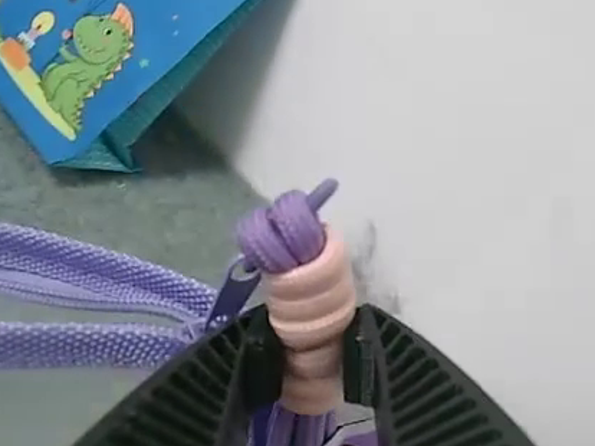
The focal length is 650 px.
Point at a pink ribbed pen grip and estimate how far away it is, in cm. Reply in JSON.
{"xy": [312, 297], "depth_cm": 11.5}
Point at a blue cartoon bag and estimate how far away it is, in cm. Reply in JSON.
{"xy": [115, 23], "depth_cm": 51.2}
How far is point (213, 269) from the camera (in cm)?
47.9
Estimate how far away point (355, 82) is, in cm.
49.4
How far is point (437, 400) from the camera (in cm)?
9.8
